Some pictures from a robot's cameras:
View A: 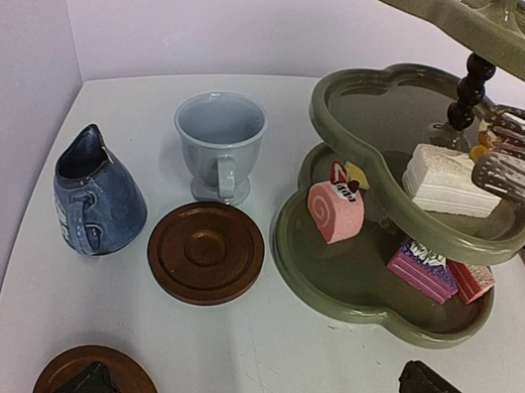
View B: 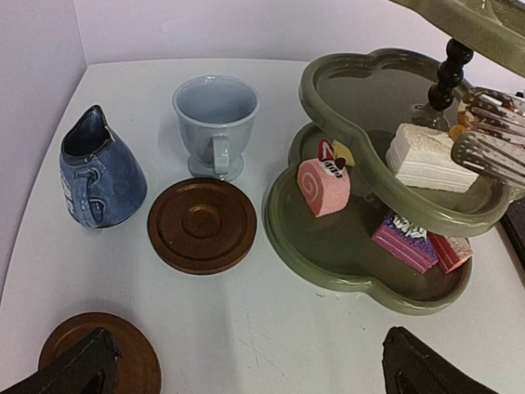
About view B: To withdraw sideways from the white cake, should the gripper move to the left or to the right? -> Left
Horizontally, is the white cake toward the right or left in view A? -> Right
